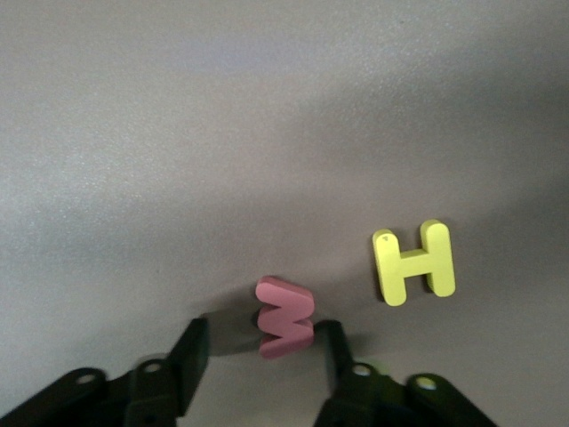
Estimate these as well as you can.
Along the camera's viewing axis, the surface at <373, 256> is 5.7 in out.
Along the camera's viewing axis, the surface at <370, 211> is 5.5 in out.
Along the camera's viewing axis, the surface at <439, 115> is 5.2 in out.
Along the camera's viewing axis, the surface at <43, 170> is 5.5 in out.
Along the camera's viewing axis, the surface at <81, 111> is 5.3 in out.
Along the camera's viewing axis, the surface at <72, 146> is 5.4 in out.
